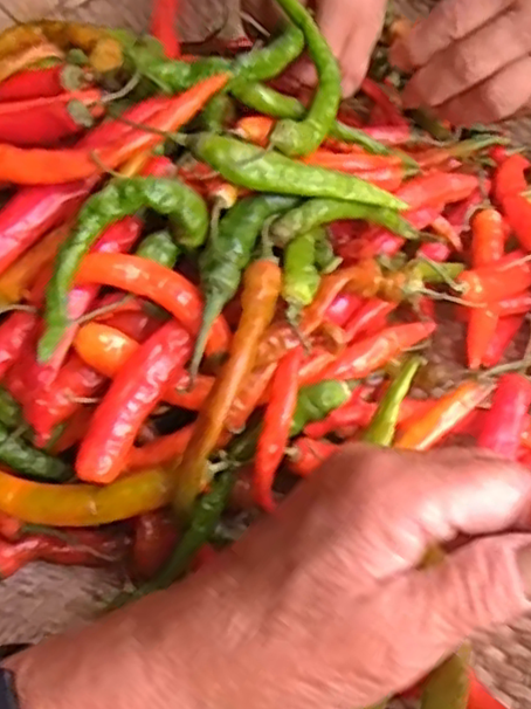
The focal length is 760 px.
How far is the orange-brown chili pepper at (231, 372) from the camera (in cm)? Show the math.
Opposite edges: (270, 258), (184, 512)
Real size ≈ 9.6 cm
Size in pixels = √((270 − 184)² + (512 − 258)²) = 268 px
Depth = focal length × real size ÷ size in pixels = 760 × 9.6 ÷ 268 = 27.2 cm
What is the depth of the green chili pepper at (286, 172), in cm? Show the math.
Opposite edges: (190, 143), (404, 209)
Real size ≈ 8.7 cm
Size in pixels = √((404 − 190)² + (209 − 143)²) = 224 px
Depth = focal length × real size ÷ size in pixels = 760 × 8.7 ÷ 224 = 29.5 cm
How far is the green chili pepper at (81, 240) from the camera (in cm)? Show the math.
Opposite edges: (36, 350), (209, 218)
Real size ≈ 7.6 cm
Size in pixels = √((209 − 36)² + (350 − 218)²) = 218 px
Depth = focal length × real size ÷ size in pixels = 760 × 7.6 ÷ 218 = 26.5 cm
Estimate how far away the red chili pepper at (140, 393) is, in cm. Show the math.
Opposite edges: (178, 323), (84, 480)
Real size ≈ 6.7 cm
Size in pixels = √((178 − 84)² + (480 − 323)²) = 183 px
Depth = focal length × real size ÷ size in pixels = 760 × 6.7 ÷ 183 = 27.8 cm
